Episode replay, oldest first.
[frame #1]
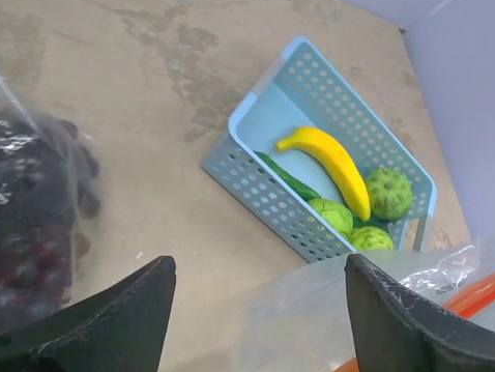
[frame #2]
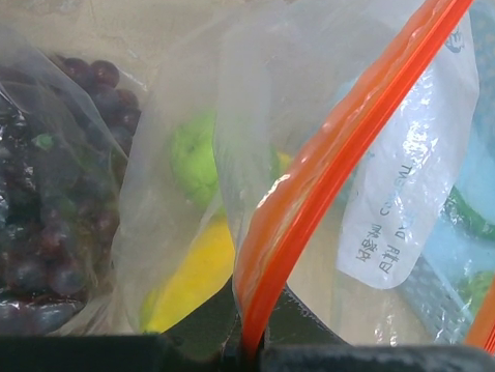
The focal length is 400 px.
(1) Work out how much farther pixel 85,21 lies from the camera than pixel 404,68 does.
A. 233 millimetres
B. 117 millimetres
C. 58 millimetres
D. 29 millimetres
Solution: A.
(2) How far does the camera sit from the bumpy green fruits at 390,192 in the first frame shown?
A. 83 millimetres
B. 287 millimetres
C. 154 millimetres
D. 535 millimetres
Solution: D.
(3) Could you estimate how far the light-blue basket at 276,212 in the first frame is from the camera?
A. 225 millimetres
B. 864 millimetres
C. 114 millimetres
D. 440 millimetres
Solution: D.
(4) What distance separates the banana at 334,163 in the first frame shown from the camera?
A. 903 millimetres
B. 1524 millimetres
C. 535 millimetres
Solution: C.
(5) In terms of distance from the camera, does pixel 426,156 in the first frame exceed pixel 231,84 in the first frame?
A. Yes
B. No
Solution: A.
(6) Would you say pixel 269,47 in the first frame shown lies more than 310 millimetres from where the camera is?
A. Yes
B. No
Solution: A.
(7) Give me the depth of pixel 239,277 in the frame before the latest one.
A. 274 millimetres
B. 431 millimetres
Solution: B.
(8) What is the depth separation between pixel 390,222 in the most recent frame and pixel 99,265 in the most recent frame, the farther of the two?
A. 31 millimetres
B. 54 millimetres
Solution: B.
